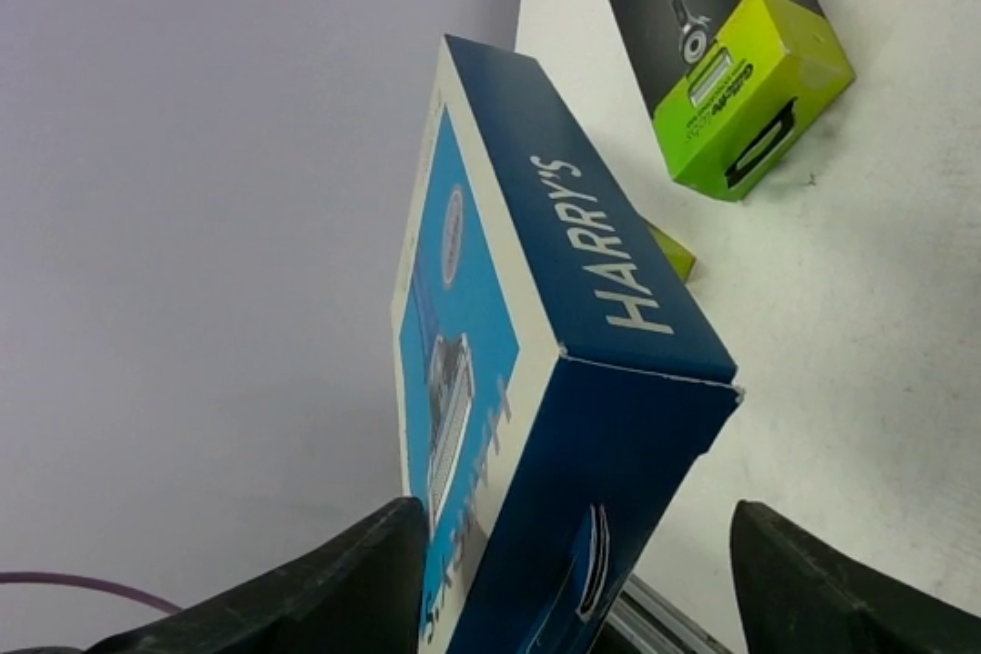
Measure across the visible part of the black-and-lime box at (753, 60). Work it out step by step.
Real span ~ 11.1 cm
Endpoints: (645, 98), (834, 32)
Apparent span = sqrt((834 - 645)**2 + (98 - 32)**2) = 200 px
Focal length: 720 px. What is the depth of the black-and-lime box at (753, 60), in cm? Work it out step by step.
Depth = focal length * real span / apparent span = 720 * 11.1 / 200 = 40.0 cm
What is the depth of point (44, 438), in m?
0.619
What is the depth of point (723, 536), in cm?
45.8
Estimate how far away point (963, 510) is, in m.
0.328
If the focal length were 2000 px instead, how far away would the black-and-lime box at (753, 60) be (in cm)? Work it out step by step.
Depth = focal length * real span / apparent span = 2000 * 11.1 / 200 = 111.0 cm
